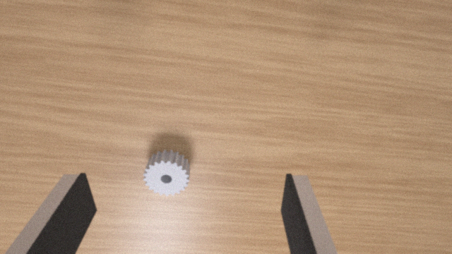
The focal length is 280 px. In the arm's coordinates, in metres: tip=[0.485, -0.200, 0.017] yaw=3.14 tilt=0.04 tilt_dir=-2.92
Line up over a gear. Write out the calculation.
Gear: at (169, 167)
Spot straight below the gripper: (193, 132)
Offset right in the image ≈ -0.013 m
Offset up in the image ≈ -0.016 m
Image right, in the arm's axes = (cos(yaw), sin(yaw)) = (cos(3.14), sin(3.14)) = (-1.000, 0.002)
Image up, in the arm's axes = (-sin(yaw), cos(yaw)) = (-0.002, -1.000)
Move = offset right × image right + offset up × image up = -0.013 × (-1.000, 0.002) + (-0.016) × (-0.002, -1.000) = (0.013, 0.016) m
Goal = tip + move = (0.485, -0.200) + (0.013, 0.016) = (0.498, -0.184) m
Distance to move = √(0.013² + 0.016²) = 0.021 m
Lined up to begin with (within 0.02 m)? 0.021 ≥ 0.02, so no
